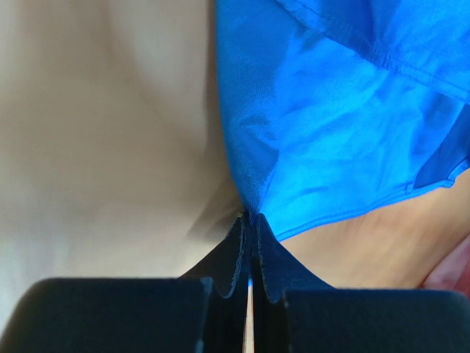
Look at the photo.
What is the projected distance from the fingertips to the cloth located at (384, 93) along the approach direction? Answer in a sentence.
Counting only the direction the gripper points, the cloth located at (384, 93) is ahead of the jaw tips by 6.4 cm.
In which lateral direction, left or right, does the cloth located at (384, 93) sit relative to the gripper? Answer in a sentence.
Relative to my fingers, the cloth located at (384, 93) is on my right.
